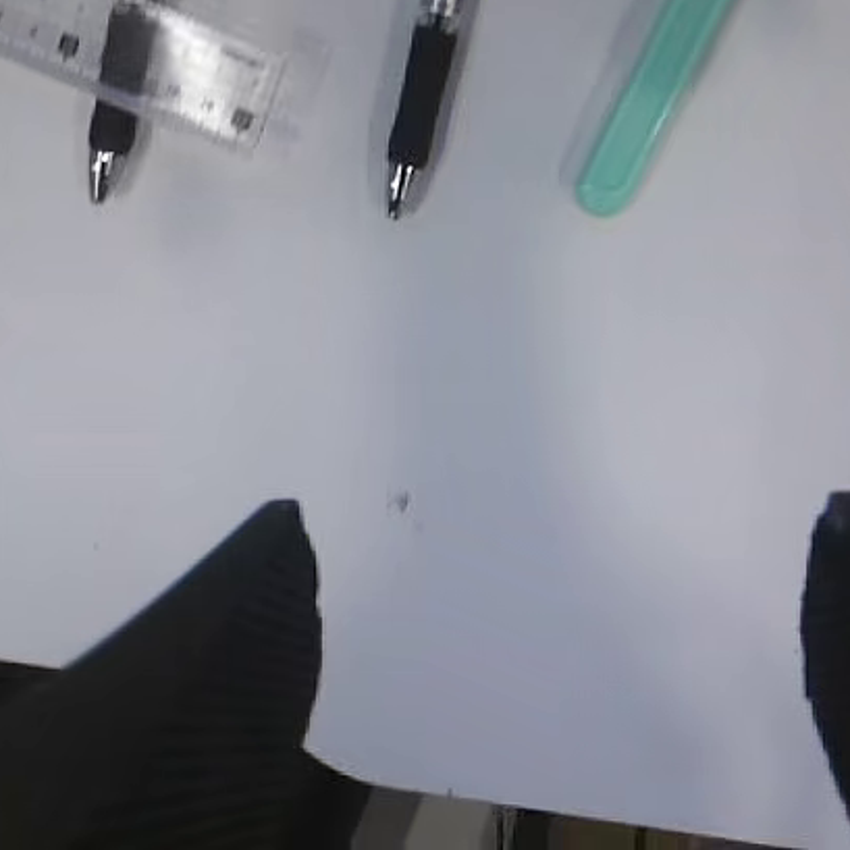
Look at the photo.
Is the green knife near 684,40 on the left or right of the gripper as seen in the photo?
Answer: Right
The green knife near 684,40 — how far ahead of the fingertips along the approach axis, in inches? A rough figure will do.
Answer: Approximately 7 inches
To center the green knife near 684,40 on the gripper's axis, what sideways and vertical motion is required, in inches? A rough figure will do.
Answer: 2 inches right; 1 inch up
